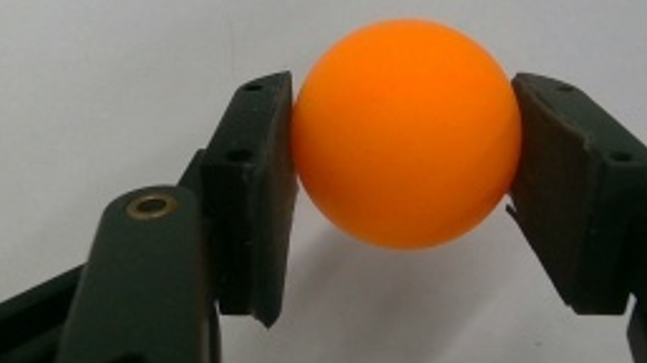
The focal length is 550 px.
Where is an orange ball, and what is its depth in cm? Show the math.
Location: (406, 109)
Endpoints: (406, 21), (406, 248)
Span in the image = 248 - 21 = 227 px
Real span ≈ 4.2 cm
Depth = focal length × real span / span in the image = 550 × 4.2 / 227 = 10.2 cm
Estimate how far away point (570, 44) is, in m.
0.171
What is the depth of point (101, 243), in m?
0.069
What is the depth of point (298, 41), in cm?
16.6
